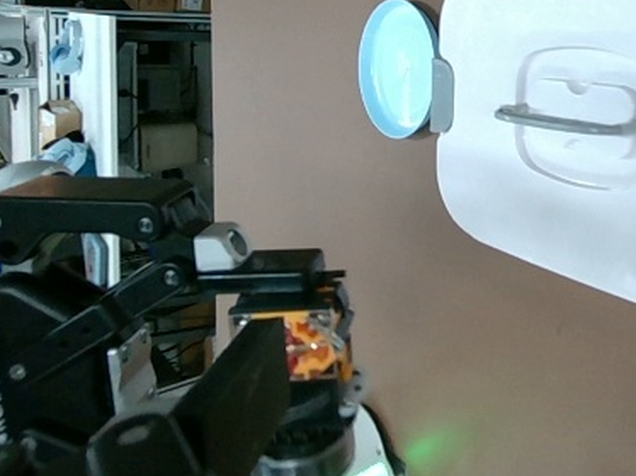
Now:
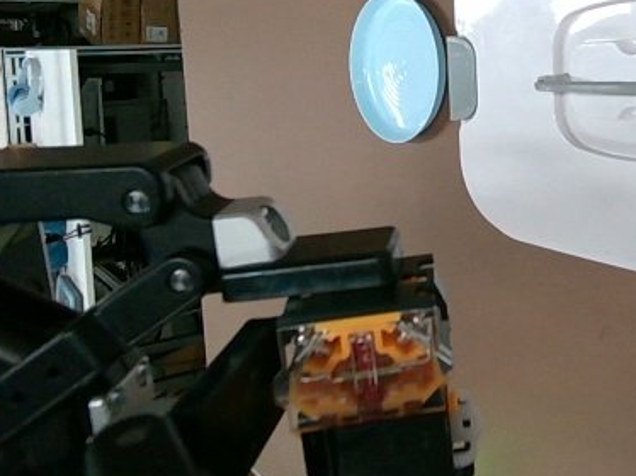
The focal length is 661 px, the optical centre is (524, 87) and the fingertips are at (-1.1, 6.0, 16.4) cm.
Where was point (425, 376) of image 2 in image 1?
[324, 354]
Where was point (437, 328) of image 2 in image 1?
[334, 323]
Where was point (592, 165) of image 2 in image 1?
[542, 185]
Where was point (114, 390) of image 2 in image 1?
[124, 344]
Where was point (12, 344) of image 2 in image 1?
[61, 308]
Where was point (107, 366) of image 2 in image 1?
[121, 328]
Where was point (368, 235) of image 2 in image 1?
[299, 255]
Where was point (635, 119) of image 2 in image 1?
[577, 150]
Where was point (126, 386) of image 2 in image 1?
[132, 342]
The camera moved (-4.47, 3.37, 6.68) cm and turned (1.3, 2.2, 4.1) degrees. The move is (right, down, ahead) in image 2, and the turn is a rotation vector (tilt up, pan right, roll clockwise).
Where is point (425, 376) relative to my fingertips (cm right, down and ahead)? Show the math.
In image 1: (324, 354)
Lens distortion: small
With the camera's turn undone = (324, 354) rotated by (-1.3, -2.2, -4.1) degrees = (315, 390)
Shift in x = 315 − 425 = -110 px
Pixels from centre = 315 − 524 = -209 px
Depth = (focal length × move right − pixels from centre × move ahead) / shift = (661 × (-4.47) − (-209) × 6.68) / (-110) = (-2954.67 − (-1396.12)) / (-110) = -1558.55 / (-110) = 14.2 cm
Right of the camera = (x − centre x) × depth / focal length = (425 − 524) × 14.2 / 661 = -2.1 cm
Down from the camera = (y − centre y) × depth / focal length = (376 − 87) × 14.2 / 661 = 6.2 cm
From the fingertips = (right, down, depth) − fingertips = (-2.1, 6.2, 14.2) − (-1.1, 6.0, 16.4) = (-1.0, 0.2, -2.2) cm
Between the fingers? yes
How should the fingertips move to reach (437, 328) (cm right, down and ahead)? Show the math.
In image 1: (334, 323)
Lens distortion: small
With the camera's turn undone = (334, 323) rotated by (-1.3, -2.2, -4.1) degrees = (323, 357)
Shift in x = 323 − 437 = -114 px
Pixels from centre = 323 − 524 = -201 px
Depth = (focal length × move right − pixels from centre × move ahead) / shift = (661 × (-4.47) − (-201) × 6.68) / (-114) = (-2954.67 − (-1342.68)) / (-114) = -1611.99 / (-114) = 14.1 cm
Right of the camera = (x − centre x) × depth / focal length = (437 − 524) × 14.1 / 661 = -1.9 cm
Down from the camera = (y − centre y) × depth / focal length = (328 − 87) × 14.1 / 661 = 5.1 cm
From the fingertips = (right, down, depth) − fingertips = (-1.9, 5.1, 14.1) − (-1.1, 6.0, 16.4) = (-0.8, -0.9, -2.3) cm
Between the fingers? maybe
